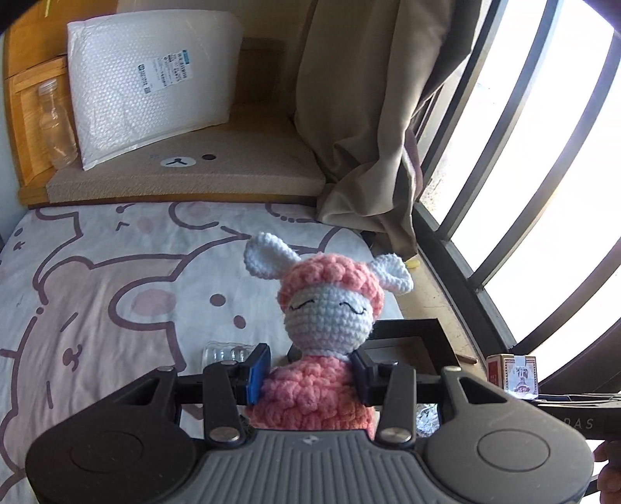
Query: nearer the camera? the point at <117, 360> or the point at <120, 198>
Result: point at <117, 360>
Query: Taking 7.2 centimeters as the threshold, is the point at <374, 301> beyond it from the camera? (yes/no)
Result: Yes.
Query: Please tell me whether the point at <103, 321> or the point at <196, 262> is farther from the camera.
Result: point at <196, 262>
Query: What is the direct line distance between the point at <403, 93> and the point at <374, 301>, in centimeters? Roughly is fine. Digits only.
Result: 41
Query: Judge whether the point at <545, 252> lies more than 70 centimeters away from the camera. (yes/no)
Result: No.
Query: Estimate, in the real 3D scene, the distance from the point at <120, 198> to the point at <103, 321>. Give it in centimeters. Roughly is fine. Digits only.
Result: 27
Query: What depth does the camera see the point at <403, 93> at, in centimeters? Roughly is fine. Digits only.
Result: 37
